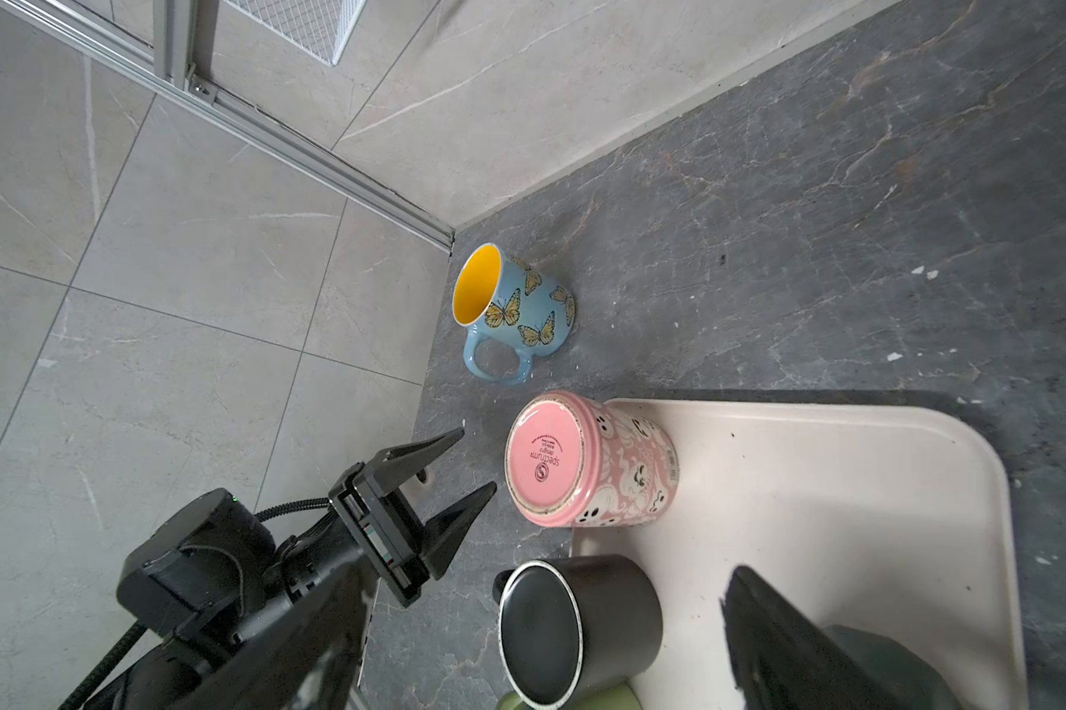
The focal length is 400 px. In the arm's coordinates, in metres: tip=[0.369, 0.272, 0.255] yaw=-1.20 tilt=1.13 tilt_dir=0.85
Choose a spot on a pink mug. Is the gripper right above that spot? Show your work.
Pink mug: pixel (586, 459)
Spot straight below the gripper: (810, 571)
Offset right in the picture ≈ -0.079 m
Offset up in the picture ≈ 0.059 m
Picture right, in the arm's axes = (cos(yaw), sin(yaw)) = (cos(-1.20), sin(-1.20)) = (0.362, -0.932)
Picture up, in the arm's axes = (-sin(yaw), cos(yaw)) = (0.932, 0.362)
Move = offset right × picture right + offset up × picture up = -0.079 × (0.362, -0.932) + 0.059 × (0.932, 0.362) = (0.026, 0.095) m
Target = tip + move = (0.369, 0.272) + (0.026, 0.095) = (0.395, 0.367) m
Length of the move = √(0.026² + 0.095²) = 0.098 m
Lined up (within 0.02 m)? 0.098 ≥ 0.02, so no
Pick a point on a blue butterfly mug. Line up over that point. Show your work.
Blue butterfly mug: pixel (512, 313)
Spot straight below the gripper: (810, 571)
Offset right in the picture ≈ -0.186 m
Offset up in the picture ≈ 0.218 m
Picture right, in the arm's axes = (cos(yaw), sin(yaw)) = (cos(-1.20), sin(-1.20)) = (0.362, -0.932)
Picture up, in the arm's axes = (-sin(yaw), cos(yaw)) = (0.932, 0.362)
Move = offset right × picture right + offset up × picture up = -0.186 × (0.362, -0.932) + 0.218 × (0.932, 0.362) = (0.136, 0.252) m
Target = tip + move = (0.369, 0.272) + (0.136, 0.252) = (0.505, 0.524) m
Length of the move = √(0.136² + 0.252²) = 0.286 m
Lined up already (within 0.02 m)? 0.286 ≥ 0.02, so no
